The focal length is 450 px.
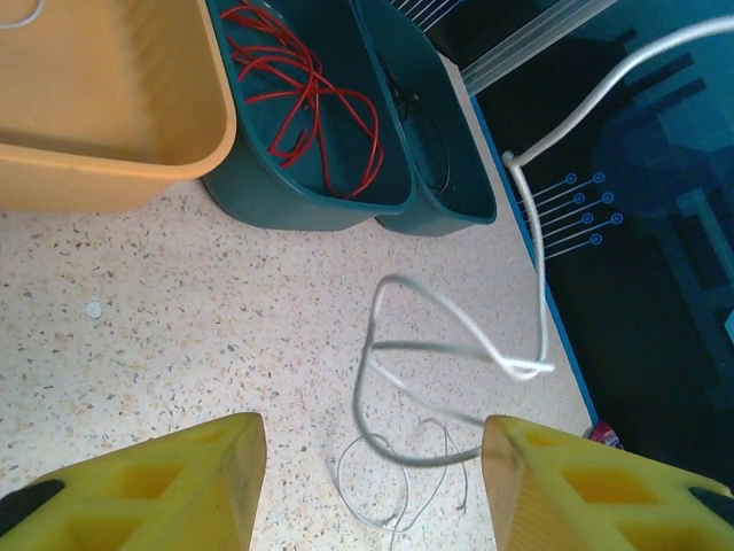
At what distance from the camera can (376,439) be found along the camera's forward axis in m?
0.313

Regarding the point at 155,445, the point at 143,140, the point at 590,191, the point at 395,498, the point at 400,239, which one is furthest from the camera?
the point at 590,191

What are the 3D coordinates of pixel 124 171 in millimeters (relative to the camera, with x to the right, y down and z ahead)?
(-92, -39, 169)

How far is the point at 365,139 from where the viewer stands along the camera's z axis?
0.374 metres

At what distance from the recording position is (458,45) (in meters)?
0.759

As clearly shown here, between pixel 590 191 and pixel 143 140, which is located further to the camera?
pixel 590 191

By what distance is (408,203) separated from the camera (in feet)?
1.078

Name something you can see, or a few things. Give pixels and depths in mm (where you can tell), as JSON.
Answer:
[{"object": "tray", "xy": [115, 172], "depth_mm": 167}, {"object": "bin", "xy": [298, 207], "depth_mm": 259}, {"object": "red cable", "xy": [310, 98]}]

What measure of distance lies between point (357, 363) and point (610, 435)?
48.6 centimetres

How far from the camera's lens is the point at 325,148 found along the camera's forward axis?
0.384 m

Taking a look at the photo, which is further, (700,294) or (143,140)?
(700,294)

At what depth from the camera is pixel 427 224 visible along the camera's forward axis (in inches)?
15.94

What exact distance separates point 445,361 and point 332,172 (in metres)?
0.200

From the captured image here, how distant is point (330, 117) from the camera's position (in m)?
0.392

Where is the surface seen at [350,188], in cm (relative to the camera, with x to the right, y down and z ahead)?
(-1.4, -7.3, 37.8)

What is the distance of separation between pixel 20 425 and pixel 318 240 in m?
0.214

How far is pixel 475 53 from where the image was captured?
791mm

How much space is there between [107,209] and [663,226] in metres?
0.728
